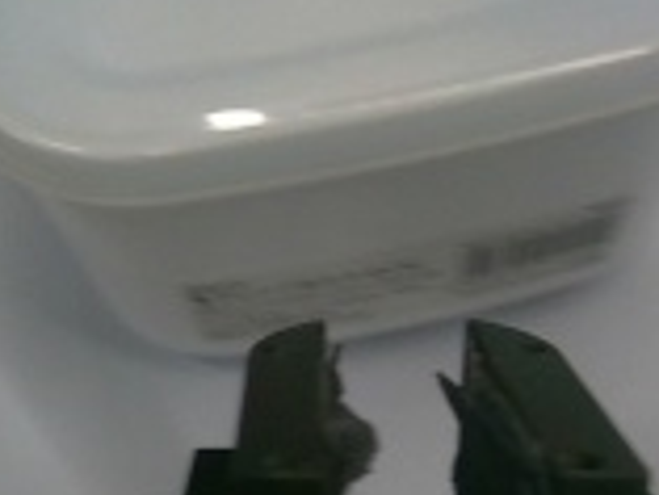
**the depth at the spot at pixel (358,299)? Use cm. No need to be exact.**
approximately 15 cm

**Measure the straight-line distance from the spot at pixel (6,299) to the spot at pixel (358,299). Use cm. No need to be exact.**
approximately 7 cm

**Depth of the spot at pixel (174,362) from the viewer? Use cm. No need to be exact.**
approximately 17 cm

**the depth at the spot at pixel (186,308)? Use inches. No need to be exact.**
approximately 6 in

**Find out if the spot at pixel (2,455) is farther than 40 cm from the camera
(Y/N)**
N

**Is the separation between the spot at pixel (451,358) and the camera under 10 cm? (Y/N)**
N

